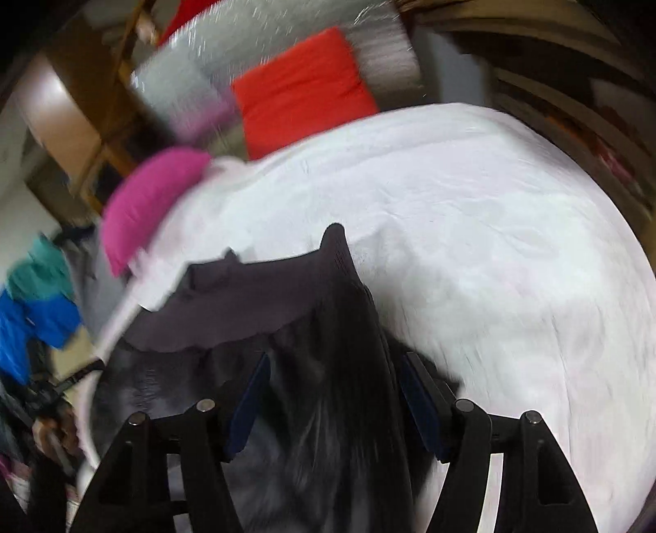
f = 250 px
Input: Figure out the depth difference between pixel (217, 105) and the closer pixel (524, 156)
Output: 414 mm
Input: Figure out the depth difference between pixel (382, 90) and the closer pixel (431, 307)
Output: 419 mm
Input: Figure out the depth difference between pixel (266, 197) and the closer pixel (309, 234)
Output: 122 mm
Input: In the actual world, pixel (274, 181) is how far from pixel (524, 156)?
Output: 457 mm
Input: Measure pixel (382, 90) to pixel (217, 105), straight line.
Output: 577 mm
